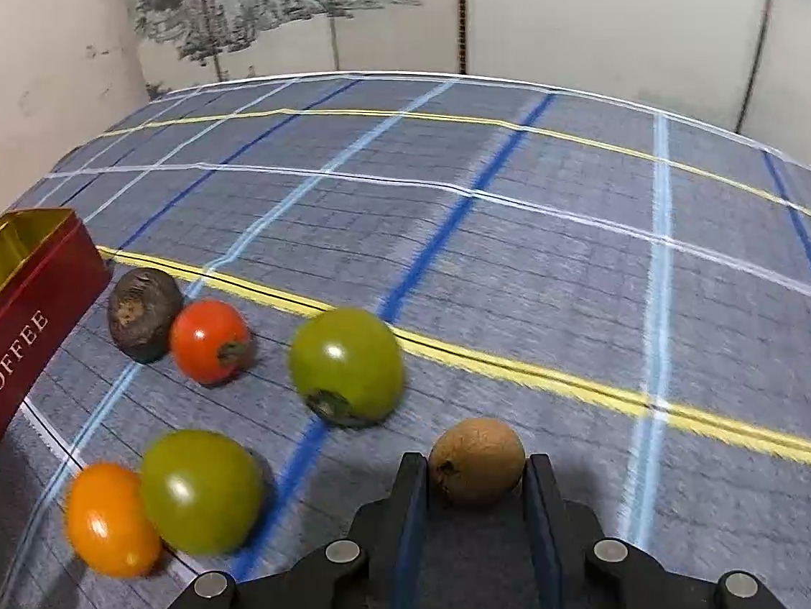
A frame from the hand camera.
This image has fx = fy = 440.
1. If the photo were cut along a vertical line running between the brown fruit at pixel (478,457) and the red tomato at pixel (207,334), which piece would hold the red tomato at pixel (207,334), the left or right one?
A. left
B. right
A
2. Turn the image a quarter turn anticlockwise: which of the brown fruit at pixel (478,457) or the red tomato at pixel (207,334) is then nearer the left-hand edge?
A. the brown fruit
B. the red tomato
B
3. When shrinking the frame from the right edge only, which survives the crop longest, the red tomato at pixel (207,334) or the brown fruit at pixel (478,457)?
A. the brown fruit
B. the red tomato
B
